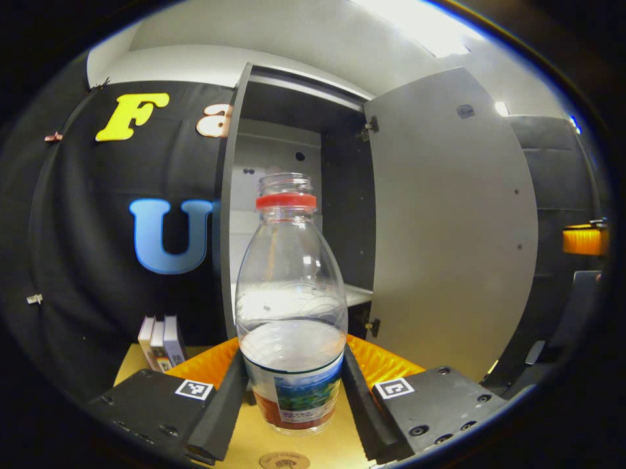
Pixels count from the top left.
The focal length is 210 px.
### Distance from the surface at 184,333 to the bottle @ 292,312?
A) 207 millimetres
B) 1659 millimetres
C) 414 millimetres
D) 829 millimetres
D)

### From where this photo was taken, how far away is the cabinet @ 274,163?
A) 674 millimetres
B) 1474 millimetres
A)

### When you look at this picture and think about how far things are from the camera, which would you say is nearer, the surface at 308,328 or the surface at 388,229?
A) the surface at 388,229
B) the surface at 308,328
B)

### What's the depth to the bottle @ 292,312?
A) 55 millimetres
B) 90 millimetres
B)

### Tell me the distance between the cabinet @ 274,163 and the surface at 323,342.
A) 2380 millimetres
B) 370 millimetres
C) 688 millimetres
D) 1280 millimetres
C)

